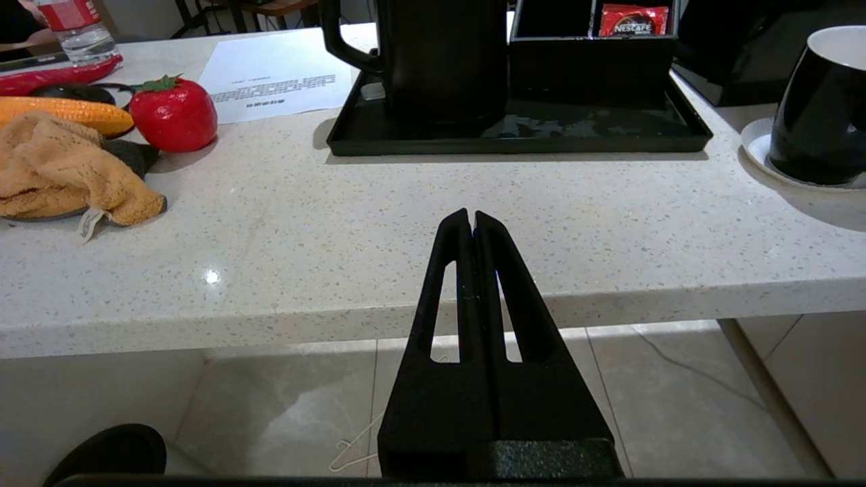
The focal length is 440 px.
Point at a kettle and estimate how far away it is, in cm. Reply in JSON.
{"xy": [439, 61], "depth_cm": 41.3}
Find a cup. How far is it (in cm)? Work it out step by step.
Position in the image: (816, 107)
Opposite edges: (817, 31), (817, 183)
Size in pixels = 183 − 31 = 152 px
Physical size ≈ 11.6 cm
Distance = focal length × physical size ÷ size in pixels = 440 × 11.6 ÷ 152 = 33.6 cm
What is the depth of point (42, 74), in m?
0.591
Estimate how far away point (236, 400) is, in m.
1.169
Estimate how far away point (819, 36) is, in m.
0.334
